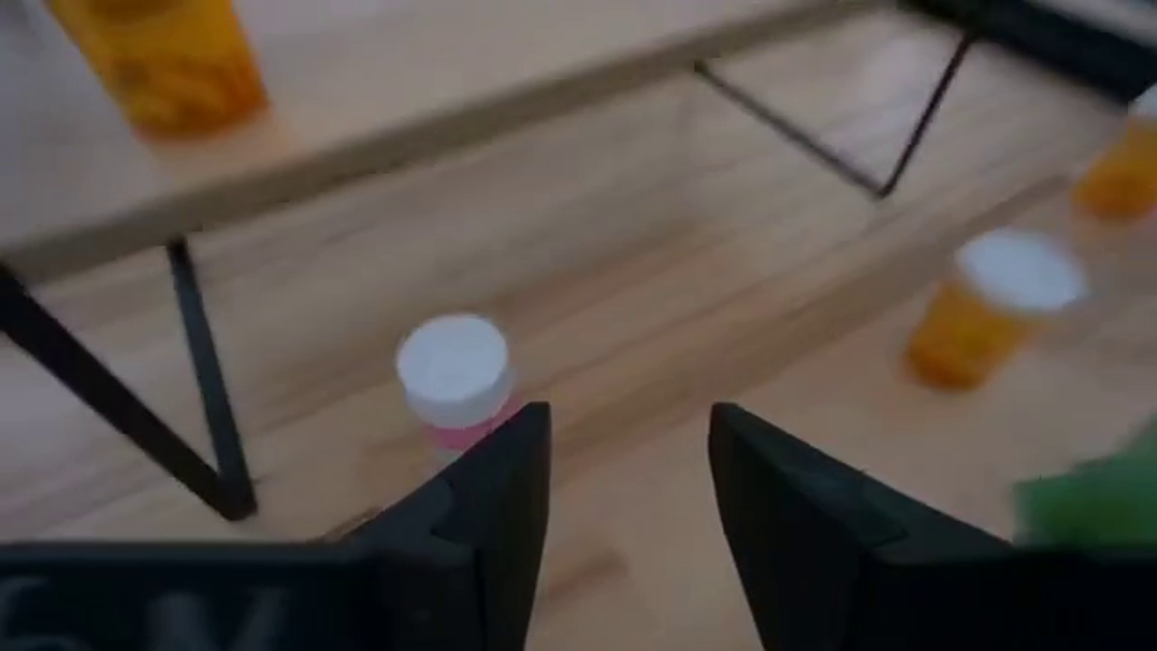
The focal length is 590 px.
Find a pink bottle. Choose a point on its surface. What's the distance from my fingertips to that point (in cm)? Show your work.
Where the fingertips would meet: pixel (636, 433), depth ~ 11.0 cm
Pink bottle: pixel (458, 384), depth ~ 19.9 cm
Ahead = object depth - fingertip depth = 19.9 - 11.0 = 8.9 cm
Right of the fingertips ~ -5.2 cm
Down from the fingertips ~ -0.1 cm
Distance = sqrt(ahead**2 + right**2 + down**2) = sqrt(8.9**2 + (-5.2)**2 + (-0.1)**2) = 10.3 cm
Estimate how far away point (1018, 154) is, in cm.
42.2
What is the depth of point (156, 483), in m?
0.256
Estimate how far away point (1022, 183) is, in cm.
40.0
